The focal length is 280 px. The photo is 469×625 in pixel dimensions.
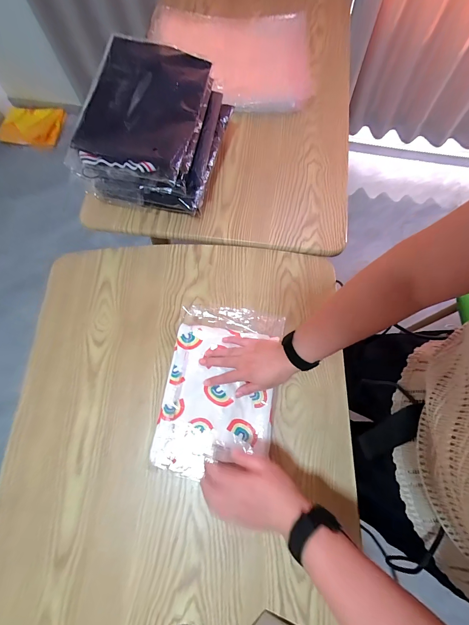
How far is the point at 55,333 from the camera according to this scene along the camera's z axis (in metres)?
0.557

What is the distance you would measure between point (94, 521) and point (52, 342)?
324 millimetres

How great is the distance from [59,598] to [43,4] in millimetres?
1852

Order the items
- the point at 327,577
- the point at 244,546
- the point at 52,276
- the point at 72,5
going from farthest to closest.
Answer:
the point at 72,5 > the point at 52,276 > the point at 244,546 > the point at 327,577

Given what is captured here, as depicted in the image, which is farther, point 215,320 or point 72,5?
point 72,5

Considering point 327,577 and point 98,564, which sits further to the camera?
point 98,564

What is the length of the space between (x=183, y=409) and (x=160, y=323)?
0.571 ft

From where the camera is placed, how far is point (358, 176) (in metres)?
1.603

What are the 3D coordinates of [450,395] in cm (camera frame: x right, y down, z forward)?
(20.1, 7.8, 25.8)

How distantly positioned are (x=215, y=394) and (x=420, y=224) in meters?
1.516

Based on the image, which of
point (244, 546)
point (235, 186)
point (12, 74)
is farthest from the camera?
point (12, 74)

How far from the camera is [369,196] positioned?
1650 millimetres

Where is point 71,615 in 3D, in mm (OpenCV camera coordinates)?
(-238, 441, 400)

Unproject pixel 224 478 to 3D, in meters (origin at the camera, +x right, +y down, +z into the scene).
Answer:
(-0.013, 0.212, 0.353)

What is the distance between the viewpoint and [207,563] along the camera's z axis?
42.5 centimetres

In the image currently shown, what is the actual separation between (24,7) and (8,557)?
70.51 inches

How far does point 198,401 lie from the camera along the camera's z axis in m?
0.487

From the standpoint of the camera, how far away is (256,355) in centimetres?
47.6

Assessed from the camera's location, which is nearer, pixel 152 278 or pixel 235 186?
pixel 152 278

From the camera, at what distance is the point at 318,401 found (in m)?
0.507

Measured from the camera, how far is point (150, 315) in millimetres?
555

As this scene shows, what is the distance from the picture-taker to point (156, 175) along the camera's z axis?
1.627 ft

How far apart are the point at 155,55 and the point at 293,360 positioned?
0.604m
